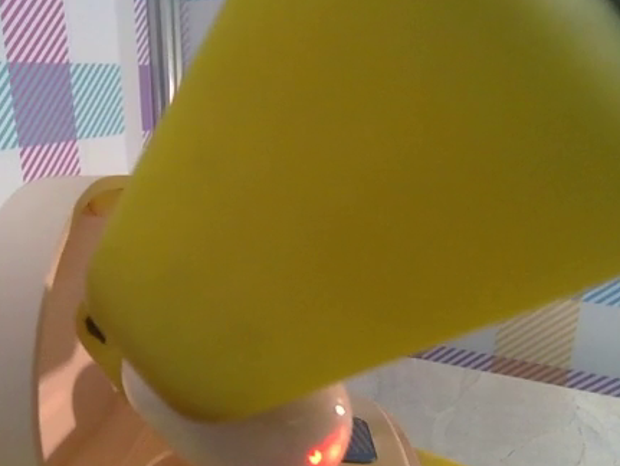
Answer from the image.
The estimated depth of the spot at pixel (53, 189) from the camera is 6.0 cm.
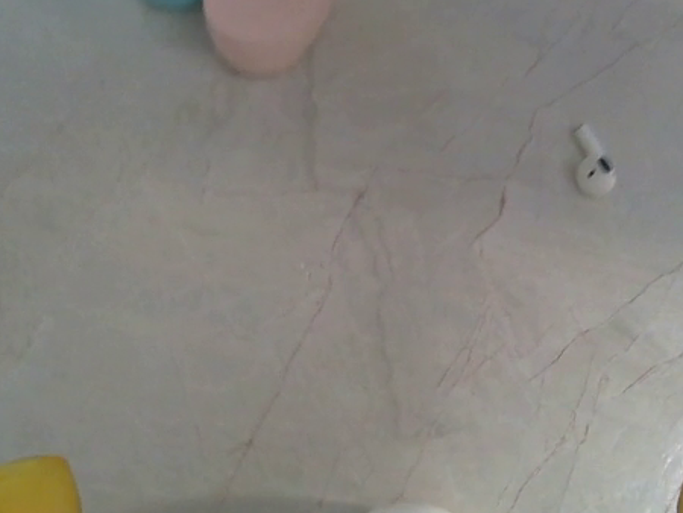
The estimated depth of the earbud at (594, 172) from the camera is 22.3 cm.
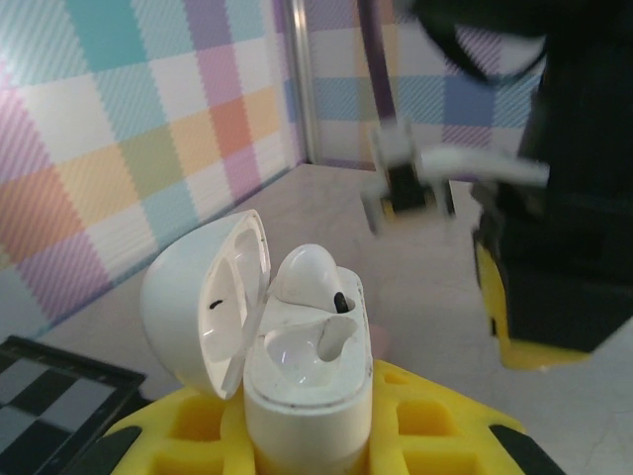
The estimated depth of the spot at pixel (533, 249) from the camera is 16.5 cm.
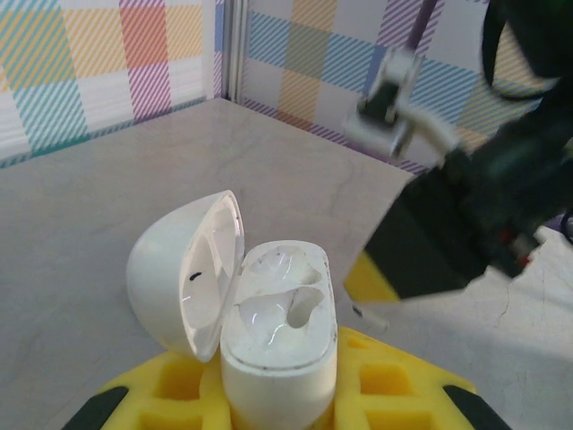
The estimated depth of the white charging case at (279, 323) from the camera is 6.4 cm.
